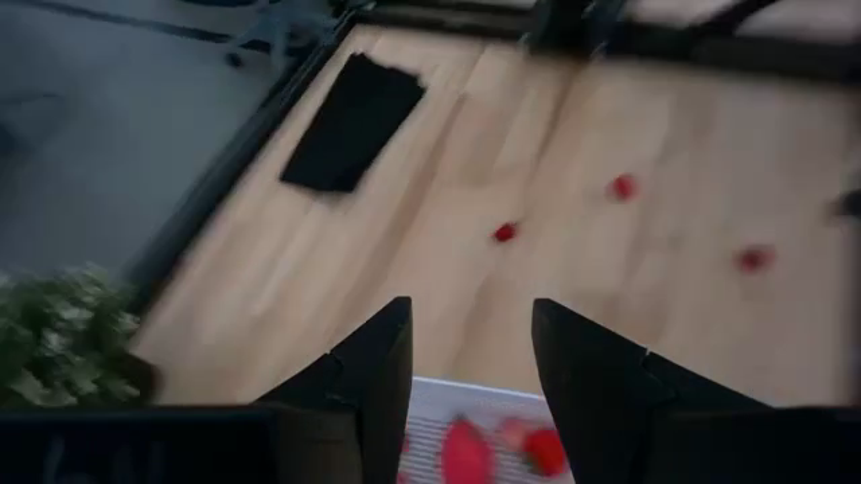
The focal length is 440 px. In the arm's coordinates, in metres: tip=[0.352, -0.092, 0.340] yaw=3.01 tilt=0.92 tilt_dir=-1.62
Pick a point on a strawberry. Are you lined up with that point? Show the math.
Strawberry: at (467, 451)
Spot straight below the gripper: (487, 464)
Offset right in the image ~ -0.016 m
Offset up in the image ~ 0.010 m
Image right, in the arm's axes = (cos(yaw), sin(yaw)) = (cos(3.01), sin(3.01)) = (-0.991, 0.131)
Image up, in the arm's axes = (-sin(yaw), cos(yaw)) = (-0.131, -0.991)
Move = offset right * image right + offset up * image up = -0.016 * (-0.991, 0.131) + 0.010 * (-0.131, -0.991) = (0.015, -0.012) m
Goal = tip + move = (0.352, -0.092) + (0.015, -0.012) = (0.367, -0.104) m
Distance to move = sqrt(0.015**2 + (-0.012)**2) = 0.019 m
Lined up (within 0.02 m)? 0.019 < 0.02, so yes
